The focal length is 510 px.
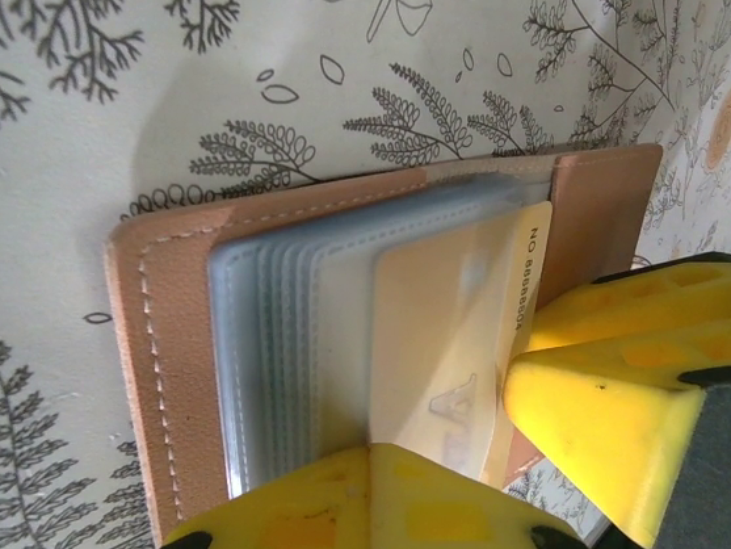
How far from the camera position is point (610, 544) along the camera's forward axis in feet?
1.236

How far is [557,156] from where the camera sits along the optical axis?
122 millimetres

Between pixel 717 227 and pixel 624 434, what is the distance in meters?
0.274

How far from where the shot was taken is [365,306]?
0.082 m

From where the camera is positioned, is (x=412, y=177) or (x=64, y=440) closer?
(x=64, y=440)

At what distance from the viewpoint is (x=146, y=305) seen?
0.064m

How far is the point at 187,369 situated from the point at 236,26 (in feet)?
0.152

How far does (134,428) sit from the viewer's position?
0.070 metres

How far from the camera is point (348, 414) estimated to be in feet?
0.285

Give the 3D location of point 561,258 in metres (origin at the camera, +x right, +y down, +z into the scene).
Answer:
(0.052, -0.004, 0.137)

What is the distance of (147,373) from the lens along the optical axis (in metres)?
0.067

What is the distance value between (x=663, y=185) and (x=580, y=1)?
0.382ft

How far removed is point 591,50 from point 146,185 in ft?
0.394

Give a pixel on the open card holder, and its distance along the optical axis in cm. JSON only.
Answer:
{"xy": [160, 350], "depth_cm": 6.7}

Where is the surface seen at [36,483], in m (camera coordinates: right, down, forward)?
(-0.044, 0.028, 0.066)

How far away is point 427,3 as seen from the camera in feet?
0.291

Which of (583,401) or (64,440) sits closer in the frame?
(64,440)
